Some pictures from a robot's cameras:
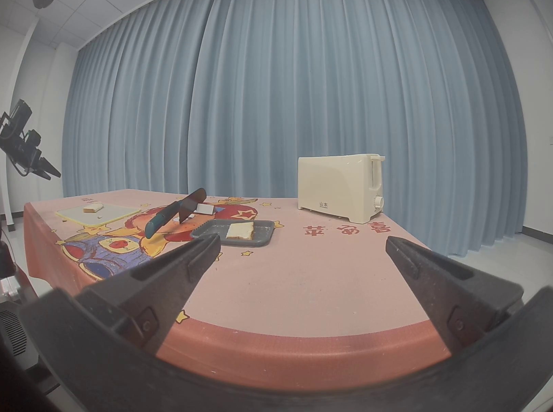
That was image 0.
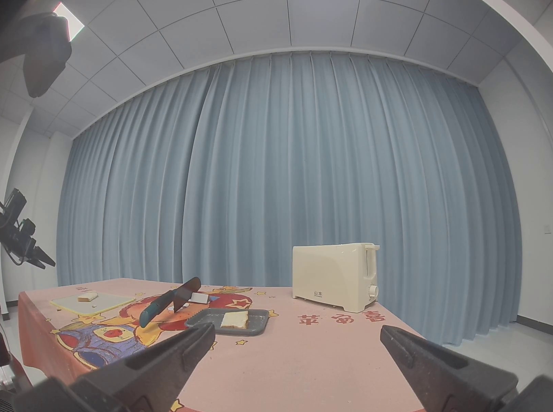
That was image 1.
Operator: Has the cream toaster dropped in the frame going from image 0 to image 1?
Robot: Yes.
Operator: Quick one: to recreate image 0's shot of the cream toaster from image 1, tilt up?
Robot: No.
